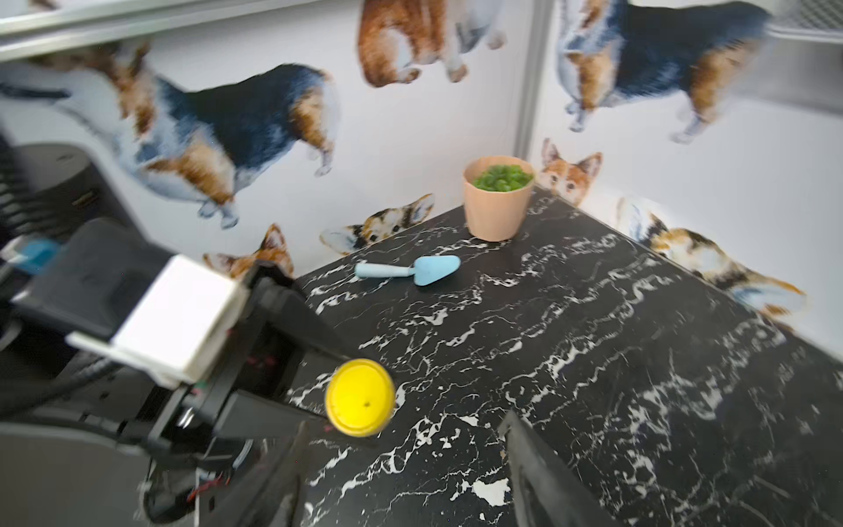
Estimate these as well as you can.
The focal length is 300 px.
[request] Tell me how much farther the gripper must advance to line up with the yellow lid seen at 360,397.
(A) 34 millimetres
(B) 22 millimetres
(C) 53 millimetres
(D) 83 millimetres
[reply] (A)
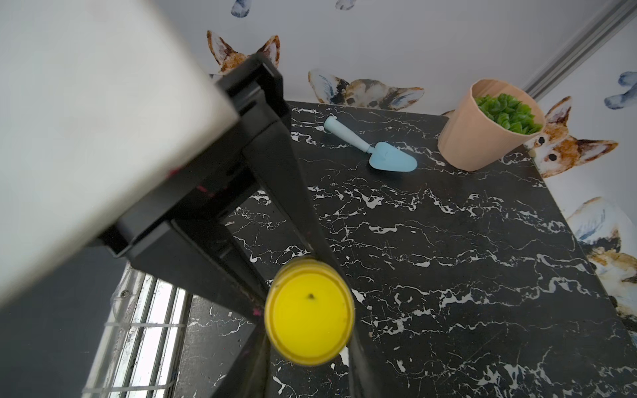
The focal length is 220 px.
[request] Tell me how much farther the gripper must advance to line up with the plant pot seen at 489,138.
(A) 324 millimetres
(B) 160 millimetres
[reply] (A)
